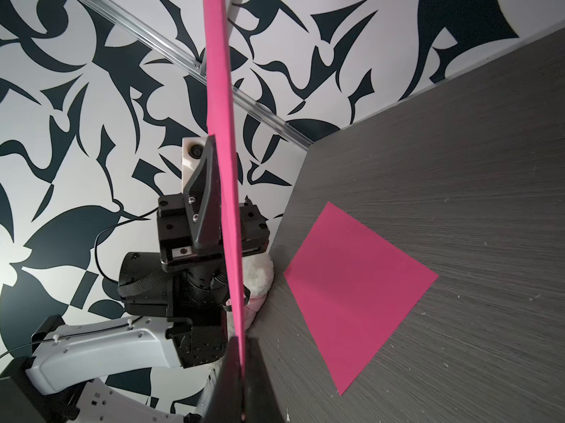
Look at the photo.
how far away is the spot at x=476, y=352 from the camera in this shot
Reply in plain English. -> The depth is 10.5 in.
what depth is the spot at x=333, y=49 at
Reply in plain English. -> Its depth is about 20.1 in.
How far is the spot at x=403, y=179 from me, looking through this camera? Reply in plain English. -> Looks like 17.1 in.
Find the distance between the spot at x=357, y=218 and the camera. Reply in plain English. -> Maybe 19.3 in.
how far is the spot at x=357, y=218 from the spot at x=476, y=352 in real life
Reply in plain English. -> Somewhere around 10.2 in.
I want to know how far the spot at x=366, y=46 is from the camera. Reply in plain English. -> 19.1 in.
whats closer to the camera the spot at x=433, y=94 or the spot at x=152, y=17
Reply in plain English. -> The closer one is the spot at x=433, y=94.
